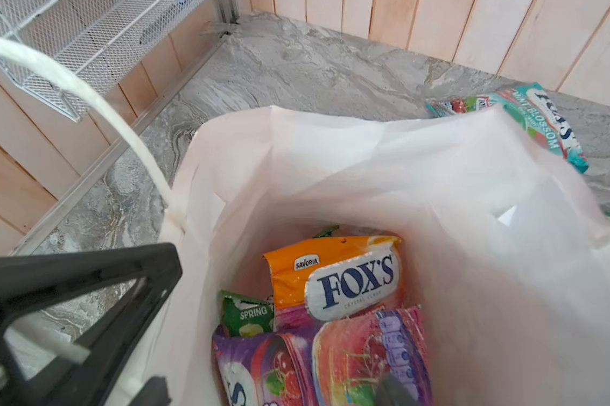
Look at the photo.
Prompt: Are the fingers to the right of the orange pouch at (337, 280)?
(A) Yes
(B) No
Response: (B) No

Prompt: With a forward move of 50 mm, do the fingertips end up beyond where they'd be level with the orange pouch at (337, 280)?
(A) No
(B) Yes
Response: (A) No

